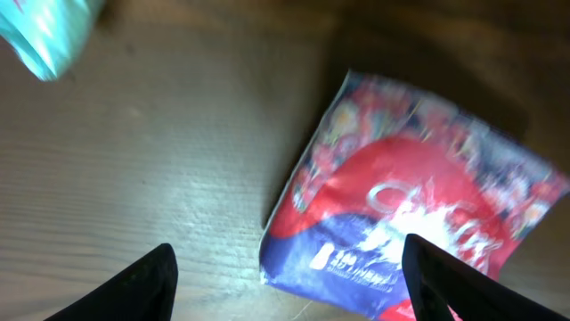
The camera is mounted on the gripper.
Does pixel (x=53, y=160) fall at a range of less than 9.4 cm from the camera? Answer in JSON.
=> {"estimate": false}
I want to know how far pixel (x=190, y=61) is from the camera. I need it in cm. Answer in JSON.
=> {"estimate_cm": 16.8}
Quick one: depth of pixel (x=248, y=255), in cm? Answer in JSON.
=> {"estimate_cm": 20.6}
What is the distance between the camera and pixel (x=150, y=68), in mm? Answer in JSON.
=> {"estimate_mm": 168}
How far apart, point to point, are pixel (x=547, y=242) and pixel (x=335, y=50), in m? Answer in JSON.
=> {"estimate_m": 0.217}
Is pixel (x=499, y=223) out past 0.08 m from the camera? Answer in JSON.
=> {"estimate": true}
